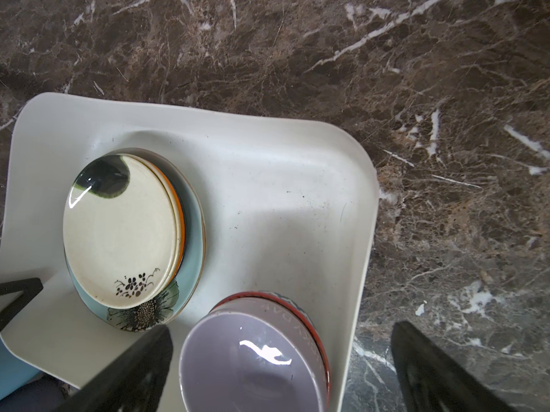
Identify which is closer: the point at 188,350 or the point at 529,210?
the point at 188,350

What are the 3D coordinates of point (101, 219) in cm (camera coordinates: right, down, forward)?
(-19.7, 1.4, 27.1)

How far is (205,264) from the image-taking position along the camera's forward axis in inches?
10.67

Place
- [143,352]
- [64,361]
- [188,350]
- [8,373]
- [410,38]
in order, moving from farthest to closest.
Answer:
[8,373] > [64,361] > [410,38] > [188,350] > [143,352]

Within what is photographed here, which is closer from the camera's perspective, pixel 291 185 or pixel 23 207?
pixel 291 185

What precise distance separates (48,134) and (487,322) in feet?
1.55

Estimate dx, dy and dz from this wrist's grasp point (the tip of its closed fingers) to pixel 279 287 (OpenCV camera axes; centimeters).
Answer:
(0.4, 3.1, 15.3)

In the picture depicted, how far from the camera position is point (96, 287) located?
0.863ft

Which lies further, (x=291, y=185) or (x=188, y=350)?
(x=291, y=185)

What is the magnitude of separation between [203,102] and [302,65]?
11.9 cm

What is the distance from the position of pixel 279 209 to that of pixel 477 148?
186mm

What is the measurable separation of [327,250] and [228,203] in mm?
117

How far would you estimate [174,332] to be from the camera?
0.28 metres

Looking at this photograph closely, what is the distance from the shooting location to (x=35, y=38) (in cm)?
35.3

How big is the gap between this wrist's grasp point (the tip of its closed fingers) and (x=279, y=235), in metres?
0.15

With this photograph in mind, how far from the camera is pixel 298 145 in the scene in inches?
9.36

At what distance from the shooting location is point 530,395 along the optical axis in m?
0.19

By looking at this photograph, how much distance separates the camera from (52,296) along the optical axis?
289mm

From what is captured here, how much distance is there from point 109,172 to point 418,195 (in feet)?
1.04

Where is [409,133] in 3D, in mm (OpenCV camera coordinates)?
(126, -64, 211)

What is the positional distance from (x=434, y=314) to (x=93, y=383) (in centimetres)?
24.5

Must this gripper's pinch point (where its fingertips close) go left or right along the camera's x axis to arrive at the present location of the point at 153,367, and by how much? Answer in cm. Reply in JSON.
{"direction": "left", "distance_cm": 4.5}

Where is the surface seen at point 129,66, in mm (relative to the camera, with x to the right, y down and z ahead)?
(-187, -170, 304)

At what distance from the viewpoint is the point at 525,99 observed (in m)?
0.19

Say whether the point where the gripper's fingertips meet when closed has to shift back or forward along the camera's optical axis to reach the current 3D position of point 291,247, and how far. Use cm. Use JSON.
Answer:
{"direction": "forward", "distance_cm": 14.8}

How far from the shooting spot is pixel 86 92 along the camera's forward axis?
325 millimetres

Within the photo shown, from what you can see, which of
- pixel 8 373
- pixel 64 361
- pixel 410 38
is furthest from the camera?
pixel 8 373
